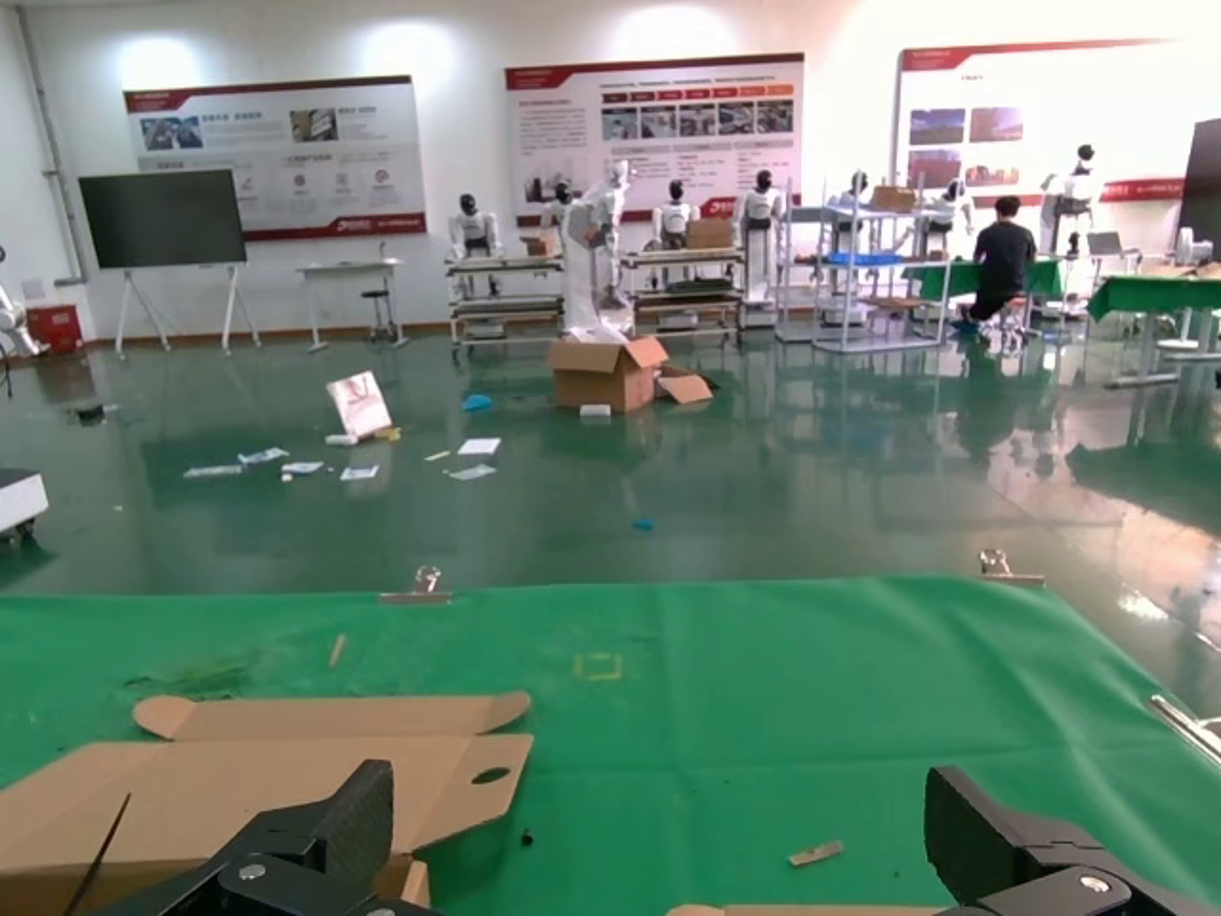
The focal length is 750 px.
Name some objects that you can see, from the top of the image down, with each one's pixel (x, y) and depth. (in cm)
white humanoid robot: [1073, 195]; 654.2 cm
white humanoid robot: [758, 216]; 698.2 cm
black display screen: [170, 218]; 663.5 cm
white humanoid robot: [670, 220]; 692.1 cm
white humanoid robot: [952, 222]; 640.1 cm
white humanoid robot: [474, 233]; 713.8 cm
red box: [56, 327]; 670.8 cm
black stool: [380, 331]; 746.4 cm
open brown cardboard box: [620, 376]; 432.9 cm
open brown cardboard box: [222, 764]; 51.1 cm

